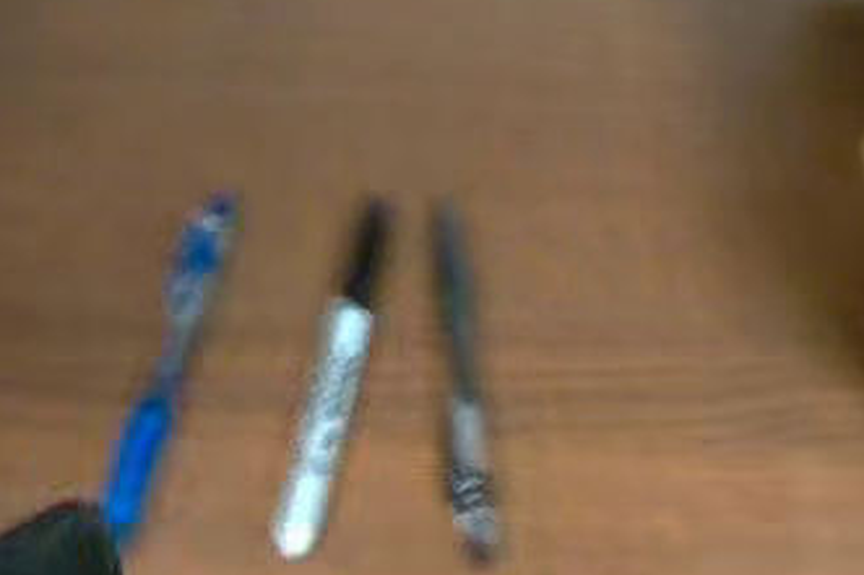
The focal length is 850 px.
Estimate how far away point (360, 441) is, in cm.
29.6
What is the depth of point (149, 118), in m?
0.359
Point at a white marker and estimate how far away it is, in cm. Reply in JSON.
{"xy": [329, 399], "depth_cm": 29.1}
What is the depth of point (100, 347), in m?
0.308
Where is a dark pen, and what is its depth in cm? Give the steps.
Position in the image: (459, 386)
Edges: (440, 204), (479, 560)
Apparent size = √((479 - 440)² + (560 - 204)²) = 358 px
Actual size ≈ 13.7 cm
Depth = focal length × actual size / apparent size = 850 × 13.7 / 358 = 32.5 cm
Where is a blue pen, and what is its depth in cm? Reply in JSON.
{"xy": [170, 378], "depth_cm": 29.9}
